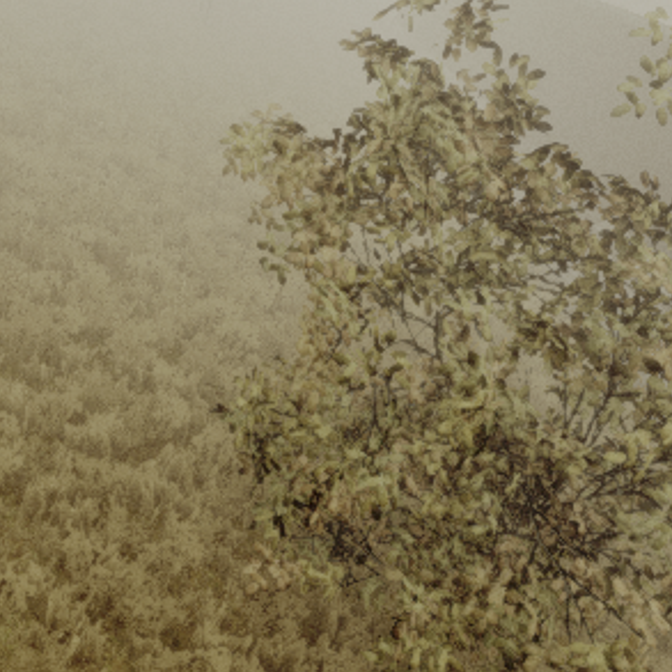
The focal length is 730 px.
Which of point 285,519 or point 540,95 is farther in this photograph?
point 540,95

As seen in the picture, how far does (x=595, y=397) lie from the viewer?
5.47m

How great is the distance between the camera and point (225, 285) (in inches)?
405

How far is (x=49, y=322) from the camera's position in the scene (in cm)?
794

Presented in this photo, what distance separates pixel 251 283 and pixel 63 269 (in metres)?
2.68

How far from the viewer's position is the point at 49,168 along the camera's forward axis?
37.7 ft

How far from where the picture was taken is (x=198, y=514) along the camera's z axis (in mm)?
7211

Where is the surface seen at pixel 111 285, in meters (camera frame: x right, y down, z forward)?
(-3.22, -0.73, 10.06)

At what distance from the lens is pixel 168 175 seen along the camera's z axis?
12.7 m

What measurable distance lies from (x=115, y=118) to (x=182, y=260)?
5003 mm

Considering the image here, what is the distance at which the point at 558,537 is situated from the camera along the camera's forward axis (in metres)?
5.54

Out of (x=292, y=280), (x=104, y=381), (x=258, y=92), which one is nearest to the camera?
(x=104, y=381)

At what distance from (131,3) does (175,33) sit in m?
3.33

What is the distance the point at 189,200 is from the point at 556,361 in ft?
28.6

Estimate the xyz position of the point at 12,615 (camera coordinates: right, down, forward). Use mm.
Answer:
(-2593, 2196, 5840)

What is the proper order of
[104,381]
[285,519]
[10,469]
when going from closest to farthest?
[285,519]
[10,469]
[104,381]

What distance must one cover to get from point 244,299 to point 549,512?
18.5ft

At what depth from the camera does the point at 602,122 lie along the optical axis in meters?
18.1

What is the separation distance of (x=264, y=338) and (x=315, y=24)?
29395mm

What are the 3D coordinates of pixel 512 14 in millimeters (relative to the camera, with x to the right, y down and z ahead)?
(5614, -10494, 23772)

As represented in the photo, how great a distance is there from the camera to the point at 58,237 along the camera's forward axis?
9642mm

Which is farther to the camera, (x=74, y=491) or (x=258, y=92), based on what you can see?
(x=258, y=92)

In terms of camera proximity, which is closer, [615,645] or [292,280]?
[615,645]
